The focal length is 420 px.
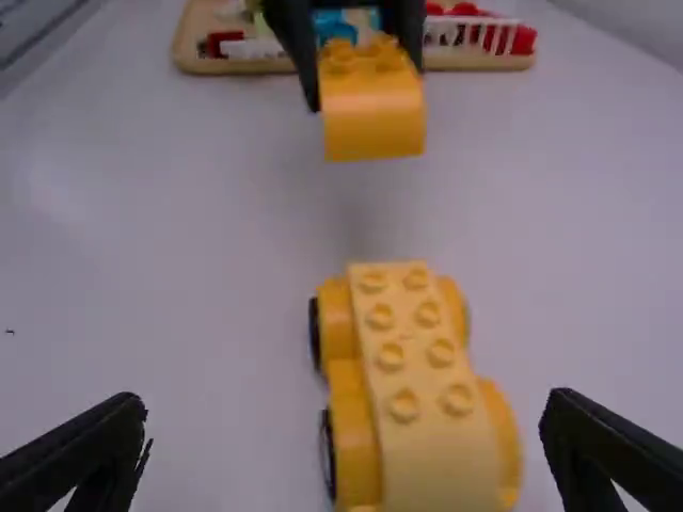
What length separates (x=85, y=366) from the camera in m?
0.167

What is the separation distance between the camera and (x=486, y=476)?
0.368 feet

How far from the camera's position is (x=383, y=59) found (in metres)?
0.136

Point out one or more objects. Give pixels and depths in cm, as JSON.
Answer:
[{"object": "shallow tan tray", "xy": [240, 66], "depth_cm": 38.1}, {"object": "paler studded block", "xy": [440, 462], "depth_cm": 11.2}]

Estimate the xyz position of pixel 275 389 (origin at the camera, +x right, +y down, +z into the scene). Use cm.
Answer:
(-2.6, 5.0, 16.3)

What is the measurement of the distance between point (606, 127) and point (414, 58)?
27.4cm

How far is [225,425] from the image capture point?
0.152 m

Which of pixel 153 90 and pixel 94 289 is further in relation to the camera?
pixel 153 90

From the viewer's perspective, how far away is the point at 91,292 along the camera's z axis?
194 millimetres

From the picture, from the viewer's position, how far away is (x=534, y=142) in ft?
1.040

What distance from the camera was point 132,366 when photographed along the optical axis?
0.168 m

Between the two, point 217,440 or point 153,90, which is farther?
point 153,90

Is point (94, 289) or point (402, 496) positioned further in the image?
point (94, 289)

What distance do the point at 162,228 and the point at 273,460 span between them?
14.3 cm

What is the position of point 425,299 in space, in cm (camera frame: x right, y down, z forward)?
(2.9, 1.4, 14.8)

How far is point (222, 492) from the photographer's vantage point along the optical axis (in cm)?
13.6

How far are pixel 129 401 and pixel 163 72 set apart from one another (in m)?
0.386

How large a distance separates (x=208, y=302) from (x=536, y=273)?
16.3 cm
